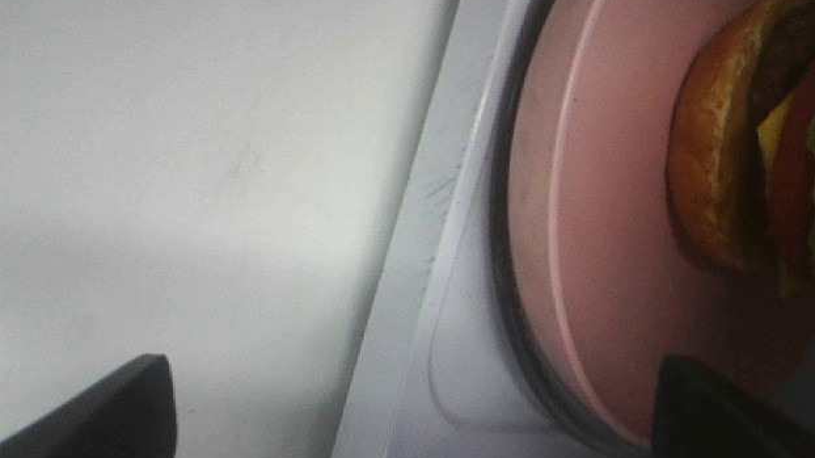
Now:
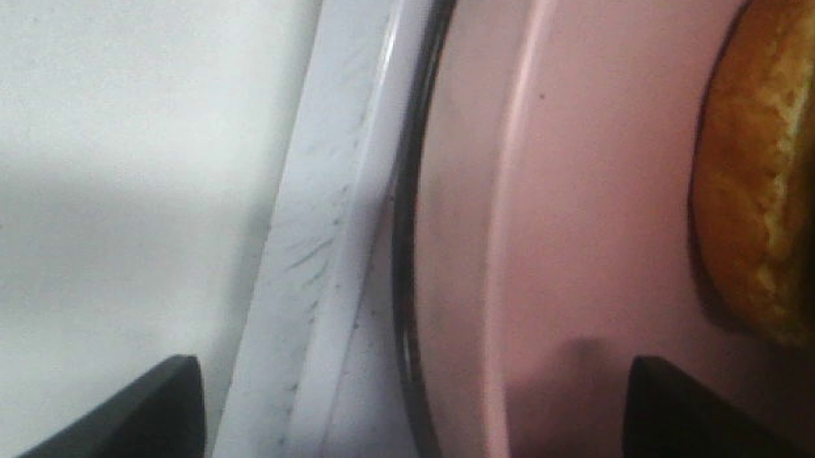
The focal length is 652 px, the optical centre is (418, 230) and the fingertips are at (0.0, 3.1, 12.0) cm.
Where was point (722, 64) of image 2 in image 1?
[685, 85]
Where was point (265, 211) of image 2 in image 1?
[405, 165]
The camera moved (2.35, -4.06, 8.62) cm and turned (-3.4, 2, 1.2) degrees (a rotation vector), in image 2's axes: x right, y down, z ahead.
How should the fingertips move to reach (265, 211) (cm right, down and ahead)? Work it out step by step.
Match in image 1: (405, 165)
Lens distortion: small
Corrected for the turn = (405, 165) rotated by (3.4, -2, -1.2) degrees = (380, 126)
Disparity in x = 380 - 265 = 115 px
Pixels from centre = 380 - 418 = -38 px
Depth = (focal length * move right - pixels from centre * move ahead) / disparity = (652 * 2.35 - (-38) * 8.62) / 115 = (1532.2 - (-327.56)) / 115 = 1859.76 / 115 = 16.2 cm
Right of the camera = (x - centre x) * depth / focal length = (265 - 418) * 16.2 / 652 = -3.8 cm
Down from the camera = (y - centre y) * depth / focal length = (211 - 230) * 16.2 / 652 = -0.5 cm
Offset = (right, down, depth) - fingertips = (-3.8, -0.5, 16.2) - (0.0, 3.1, 12.0) = (-3.8, -3.6, 4.2) cm
Between the fingers? no
